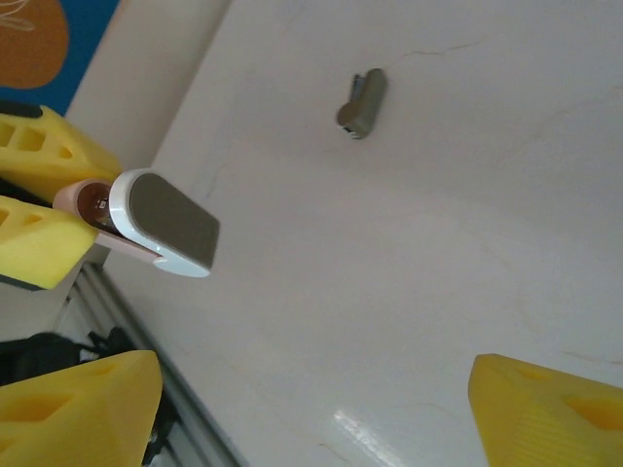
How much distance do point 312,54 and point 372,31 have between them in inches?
3.22

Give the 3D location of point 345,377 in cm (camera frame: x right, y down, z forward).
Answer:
(2.9, 11.6, 30.8)

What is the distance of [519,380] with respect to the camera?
0.244ft

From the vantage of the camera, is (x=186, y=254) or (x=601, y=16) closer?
(x=186, y=254)

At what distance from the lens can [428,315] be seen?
0.281m

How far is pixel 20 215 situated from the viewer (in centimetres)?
13.2

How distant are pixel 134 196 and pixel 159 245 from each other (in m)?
0.021

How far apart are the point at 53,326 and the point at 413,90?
2.372 ft

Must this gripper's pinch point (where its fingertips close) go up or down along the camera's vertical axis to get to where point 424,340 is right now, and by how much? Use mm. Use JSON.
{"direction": "down", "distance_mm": 44}

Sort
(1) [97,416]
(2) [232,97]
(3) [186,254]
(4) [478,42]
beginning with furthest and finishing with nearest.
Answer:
(2) [232,97], (4) [478,42], (3) [186,254], (1) [97,416]

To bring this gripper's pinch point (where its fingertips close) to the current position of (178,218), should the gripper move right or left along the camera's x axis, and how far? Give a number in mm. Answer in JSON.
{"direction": "left", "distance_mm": 55}

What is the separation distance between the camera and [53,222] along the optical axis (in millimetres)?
132

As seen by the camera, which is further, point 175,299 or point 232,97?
point 232,97

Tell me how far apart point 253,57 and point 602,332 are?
511mm

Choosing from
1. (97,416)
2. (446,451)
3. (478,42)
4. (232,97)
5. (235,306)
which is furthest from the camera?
(232,97)

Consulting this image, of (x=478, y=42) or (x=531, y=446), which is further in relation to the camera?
(x=478, y=42)

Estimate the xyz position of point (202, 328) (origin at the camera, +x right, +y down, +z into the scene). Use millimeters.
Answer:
(-122, 108, 435)

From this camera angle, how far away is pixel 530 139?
0.273 metres

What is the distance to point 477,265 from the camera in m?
0.270

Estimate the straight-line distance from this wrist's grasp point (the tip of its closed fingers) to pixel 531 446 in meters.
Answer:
0.047

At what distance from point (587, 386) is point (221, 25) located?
71.0cm

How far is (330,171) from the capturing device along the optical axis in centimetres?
38.5

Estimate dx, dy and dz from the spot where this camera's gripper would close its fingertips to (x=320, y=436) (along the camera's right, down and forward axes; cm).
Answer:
(0.8, 13.0, 21.3)

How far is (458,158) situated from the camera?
30.4 cm

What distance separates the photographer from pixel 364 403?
0.292 m

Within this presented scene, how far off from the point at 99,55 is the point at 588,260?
2.281 feet

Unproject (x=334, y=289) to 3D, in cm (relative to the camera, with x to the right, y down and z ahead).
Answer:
(2.2, 5.0, 34.0)
